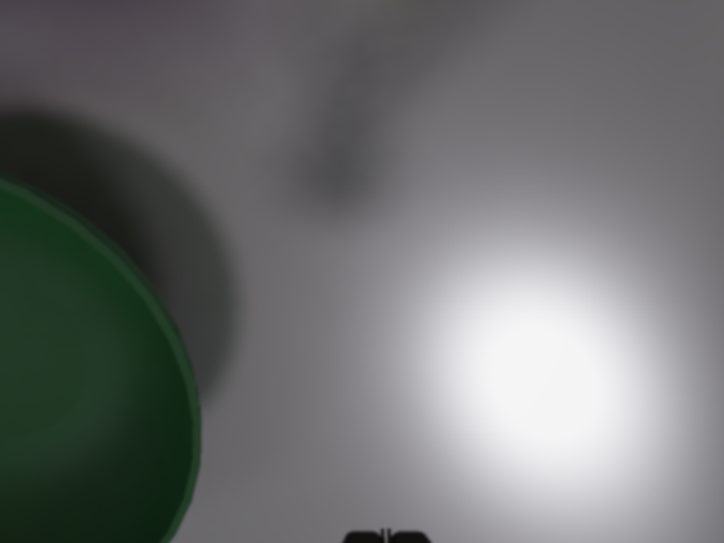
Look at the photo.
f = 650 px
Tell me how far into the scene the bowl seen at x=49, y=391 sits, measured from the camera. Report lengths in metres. 0.270
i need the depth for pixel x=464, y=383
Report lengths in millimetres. 283
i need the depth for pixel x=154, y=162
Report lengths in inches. 9.6
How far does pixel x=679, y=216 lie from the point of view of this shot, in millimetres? 262
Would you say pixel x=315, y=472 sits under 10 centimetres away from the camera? nope
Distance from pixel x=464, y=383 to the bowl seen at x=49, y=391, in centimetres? 17.4
